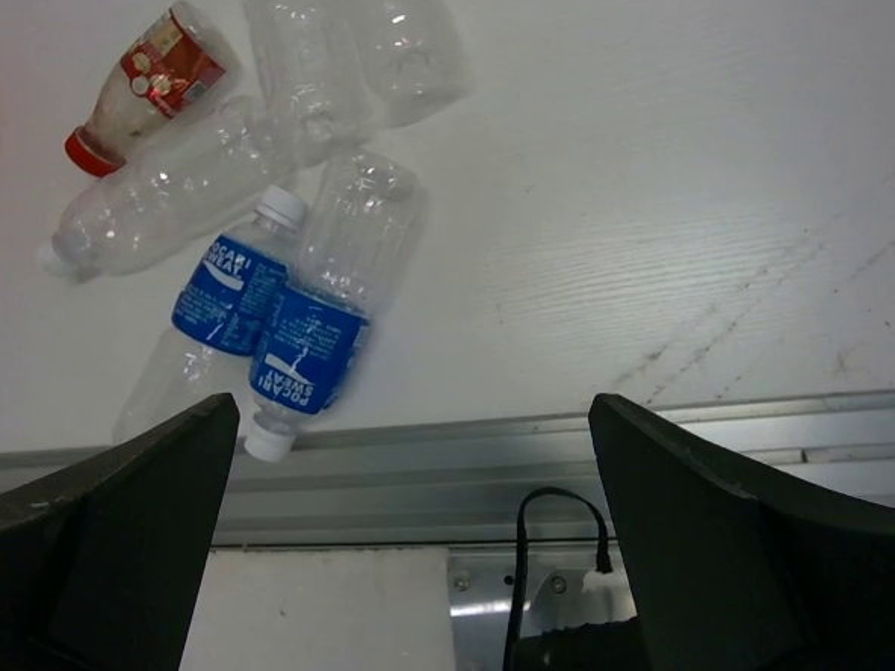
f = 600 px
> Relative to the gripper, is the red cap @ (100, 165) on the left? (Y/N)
Y.
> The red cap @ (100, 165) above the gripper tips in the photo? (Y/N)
Y.
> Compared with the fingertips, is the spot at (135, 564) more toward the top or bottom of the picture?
Bottom.
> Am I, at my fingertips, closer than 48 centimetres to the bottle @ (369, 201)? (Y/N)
Y.
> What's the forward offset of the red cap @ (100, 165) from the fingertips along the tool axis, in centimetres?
31 centimetres.
